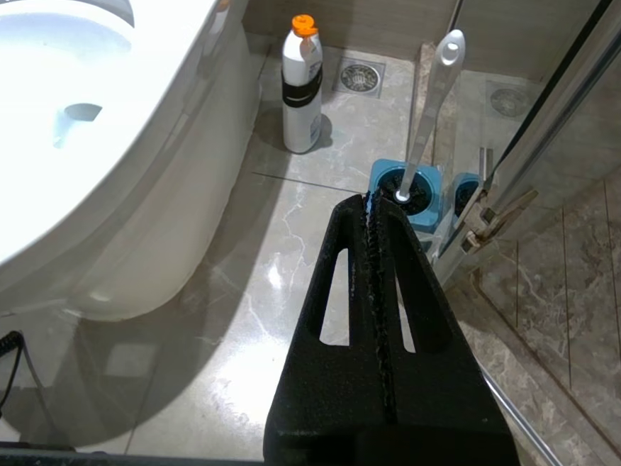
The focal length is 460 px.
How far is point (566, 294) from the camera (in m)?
0.720
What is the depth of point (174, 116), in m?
0.446
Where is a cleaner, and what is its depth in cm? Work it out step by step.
Pixel: (301, 84)
Edge pixels: (281, 84), (321, 84)
Size in pixels = 321 - 281 = 40 px
True size ≈ 6.2 cm
Distance from the camera = focal length · true size / size in pixels = 460 · 6.2 / 40 = 71.3 cm
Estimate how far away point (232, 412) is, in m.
0.651
